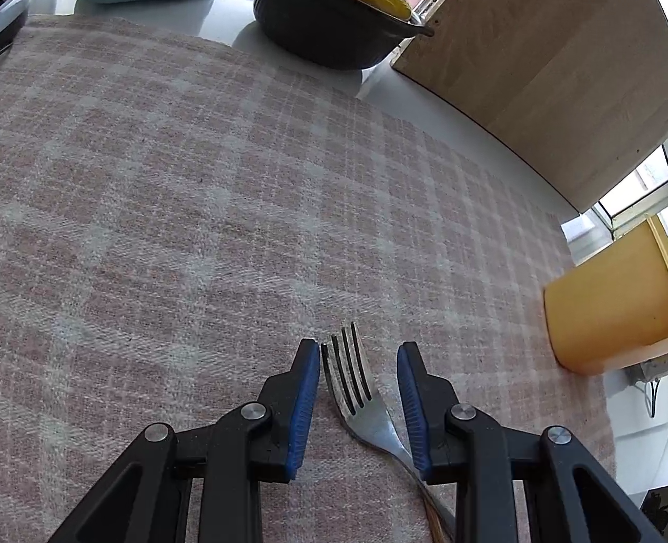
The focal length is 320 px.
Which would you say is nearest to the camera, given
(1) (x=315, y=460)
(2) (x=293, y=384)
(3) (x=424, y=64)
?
(2) (x=293, y=384)

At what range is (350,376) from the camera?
139mm

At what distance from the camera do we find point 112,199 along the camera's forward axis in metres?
0.119

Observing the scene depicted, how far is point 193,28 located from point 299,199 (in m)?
0.198

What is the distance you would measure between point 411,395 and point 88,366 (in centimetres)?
11.4

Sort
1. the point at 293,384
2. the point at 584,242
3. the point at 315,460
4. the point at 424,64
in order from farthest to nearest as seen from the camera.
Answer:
the point at 584,242, the point at 424,64, the point at 315,460, the point at 293,384

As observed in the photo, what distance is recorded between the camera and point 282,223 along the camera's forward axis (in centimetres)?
16.0

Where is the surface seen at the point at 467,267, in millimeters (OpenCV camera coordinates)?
(97, -3, 223)

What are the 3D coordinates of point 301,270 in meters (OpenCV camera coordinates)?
(-0.015, 0.000, 0.154)

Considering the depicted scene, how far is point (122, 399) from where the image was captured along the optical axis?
92 millimetres

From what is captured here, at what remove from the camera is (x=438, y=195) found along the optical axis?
245 millimetres

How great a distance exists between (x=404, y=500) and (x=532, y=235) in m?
0.317

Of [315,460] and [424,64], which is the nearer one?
[315,460]

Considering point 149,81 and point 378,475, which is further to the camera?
point 149,81

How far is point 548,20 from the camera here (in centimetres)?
25.2

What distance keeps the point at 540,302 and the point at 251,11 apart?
1.385ft

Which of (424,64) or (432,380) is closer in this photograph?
(432,380)

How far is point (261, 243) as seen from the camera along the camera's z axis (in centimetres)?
14.9

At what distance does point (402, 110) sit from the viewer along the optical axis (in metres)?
0.291

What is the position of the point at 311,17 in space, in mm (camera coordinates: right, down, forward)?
(-23, -207, 204)

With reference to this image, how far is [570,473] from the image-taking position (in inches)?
1.83

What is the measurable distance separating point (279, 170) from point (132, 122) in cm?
9.1

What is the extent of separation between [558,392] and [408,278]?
0.192 m
